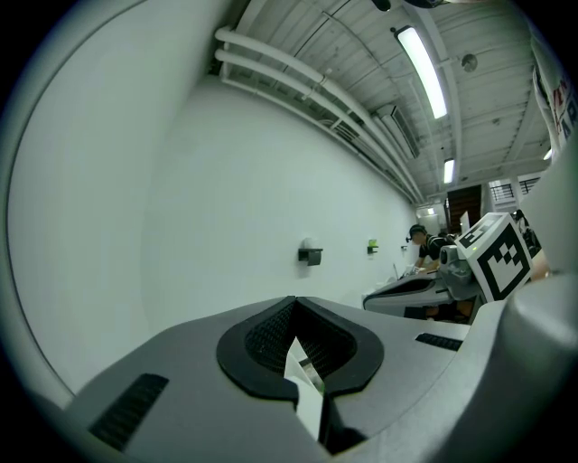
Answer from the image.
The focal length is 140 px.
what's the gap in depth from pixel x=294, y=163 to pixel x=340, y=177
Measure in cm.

37.8 cm

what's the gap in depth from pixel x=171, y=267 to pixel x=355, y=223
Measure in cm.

102.4 cm

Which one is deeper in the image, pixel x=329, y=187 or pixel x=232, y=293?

pixel x=329, y=187

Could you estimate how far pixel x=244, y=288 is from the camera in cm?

83.8 cm

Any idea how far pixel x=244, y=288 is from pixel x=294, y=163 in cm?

112.7 cm

